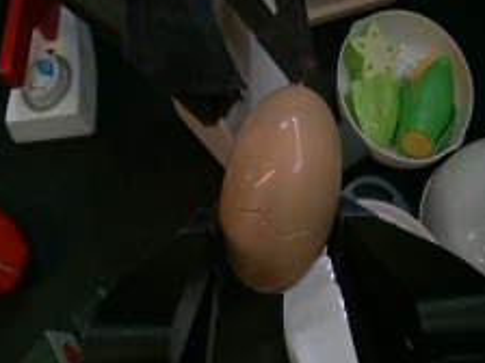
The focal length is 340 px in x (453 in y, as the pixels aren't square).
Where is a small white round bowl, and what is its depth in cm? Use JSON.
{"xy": [418, 37], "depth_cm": 30.8}
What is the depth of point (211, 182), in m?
0.300
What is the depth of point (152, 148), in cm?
31.3
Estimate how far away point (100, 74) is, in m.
0.343
